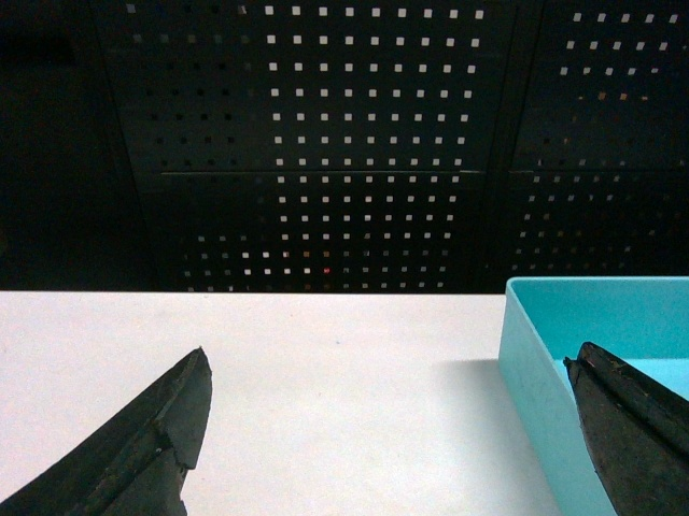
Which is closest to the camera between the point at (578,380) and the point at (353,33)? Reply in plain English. The point at (578,380) is closer.
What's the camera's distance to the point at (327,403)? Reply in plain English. Approximately 40.8 cm.
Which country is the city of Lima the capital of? Lima is the capital of Peru.
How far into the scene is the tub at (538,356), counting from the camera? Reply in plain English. Looks like 34.3 cm.
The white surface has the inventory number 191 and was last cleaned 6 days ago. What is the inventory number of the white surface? The inventory number of the white surface is 191.
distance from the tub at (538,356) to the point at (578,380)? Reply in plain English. Somewhere around 26.6 cm.
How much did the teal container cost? I can't tell the price of the teal container from the photo.
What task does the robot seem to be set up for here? Probably picking and placing items
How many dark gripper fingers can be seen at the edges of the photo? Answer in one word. Two
